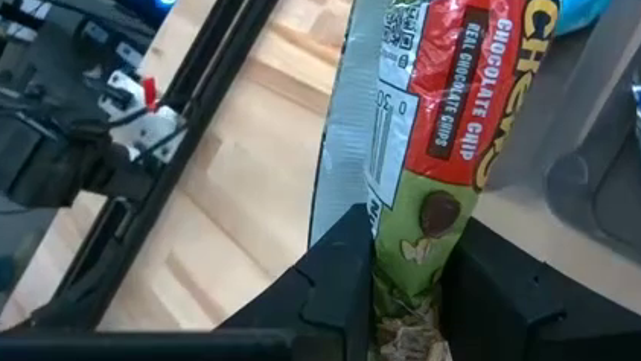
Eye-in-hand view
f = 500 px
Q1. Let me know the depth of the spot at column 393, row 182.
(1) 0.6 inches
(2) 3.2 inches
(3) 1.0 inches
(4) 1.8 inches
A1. 2

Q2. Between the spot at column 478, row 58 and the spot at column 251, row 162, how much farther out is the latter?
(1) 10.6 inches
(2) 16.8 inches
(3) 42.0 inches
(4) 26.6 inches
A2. 2

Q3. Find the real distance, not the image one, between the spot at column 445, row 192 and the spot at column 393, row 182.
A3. 0.3 inches.

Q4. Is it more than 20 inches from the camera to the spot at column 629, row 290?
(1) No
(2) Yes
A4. 1

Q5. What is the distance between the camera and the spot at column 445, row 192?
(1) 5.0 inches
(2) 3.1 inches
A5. 2

